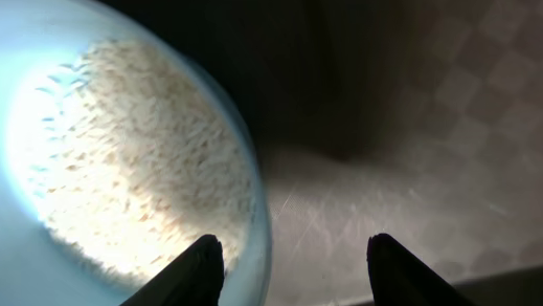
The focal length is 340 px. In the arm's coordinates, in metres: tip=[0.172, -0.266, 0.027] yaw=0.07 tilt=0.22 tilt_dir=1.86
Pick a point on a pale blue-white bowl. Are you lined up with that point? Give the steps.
Pale blue-white bowl: pixel (1, 246)
Spot straight below the gripper: (293, 201)
Offset right in the picture ≈ -0.107 m
Offset up in the picture ≈ -0.017 m
Picture right, in the arm's axes = (cos(yaw), sin(yaw)) = (cos(0.07), sin(0.07)) = (0.998, 0.070)
Picture up, in the arm's axes = (-sin(yaw), cos(yaw)) = (-0.070, 0.998)
Move = offset right × picture right + offset up × picture up = -0.107 × (0.998, 0.070) + (-0.017) × (-0.070, 0.998) = (-0.106, -0.024) m
Goal = tip + move = (0.172, -0.266) + (-0.106, -0.024) = (0.066, -0.290) m
Length of the move = √((-0.106)² + (-0.024)²) = 0.109 m
Lined up (within 0.02 m)? 0.109 ≥ 0.02, so no
